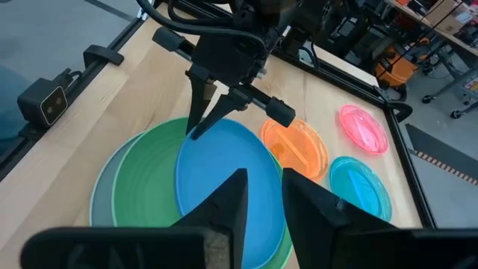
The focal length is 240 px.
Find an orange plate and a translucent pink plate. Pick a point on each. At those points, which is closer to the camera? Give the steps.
Orange plate: pixel (294, 143), depth: about 50.8 cm
Translucent pink plate: pixel (362, 127), depth: about 65.4 cm
Comparison: 50.8 < 65.4
Closer: orange plate
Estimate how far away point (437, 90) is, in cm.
376.7
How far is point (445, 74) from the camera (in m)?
3.963
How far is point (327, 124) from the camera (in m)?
0.599
